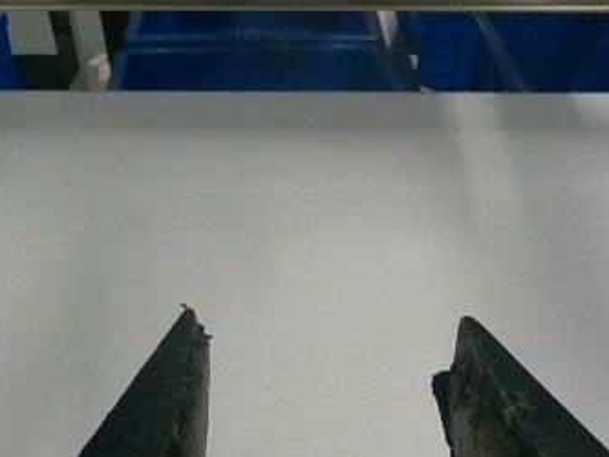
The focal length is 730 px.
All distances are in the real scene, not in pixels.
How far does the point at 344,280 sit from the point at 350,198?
0.173 ft

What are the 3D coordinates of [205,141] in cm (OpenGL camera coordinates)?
(-5.5, 4.8, -40.3)

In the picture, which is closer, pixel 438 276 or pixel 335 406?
pixel 335 406

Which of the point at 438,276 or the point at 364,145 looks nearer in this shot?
the point at 438,276

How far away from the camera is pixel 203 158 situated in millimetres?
394

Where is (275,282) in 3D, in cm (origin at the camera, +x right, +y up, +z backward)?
(-1.4, -2.5, -34.0)

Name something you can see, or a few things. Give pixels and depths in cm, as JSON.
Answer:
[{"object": "worktop", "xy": [264, 231], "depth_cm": 36.0}]

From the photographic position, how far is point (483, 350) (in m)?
0.092

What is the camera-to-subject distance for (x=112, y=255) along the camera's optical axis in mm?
348

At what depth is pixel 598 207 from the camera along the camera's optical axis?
38.0 cm

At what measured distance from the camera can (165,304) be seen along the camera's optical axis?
33.0 centimetres

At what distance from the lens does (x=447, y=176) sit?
391mm

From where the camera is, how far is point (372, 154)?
400 millimetres

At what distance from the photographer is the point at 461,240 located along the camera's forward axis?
1.188ft

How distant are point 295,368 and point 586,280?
0.143 metres

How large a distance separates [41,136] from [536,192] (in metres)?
0.270

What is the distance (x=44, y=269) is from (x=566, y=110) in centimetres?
30.1
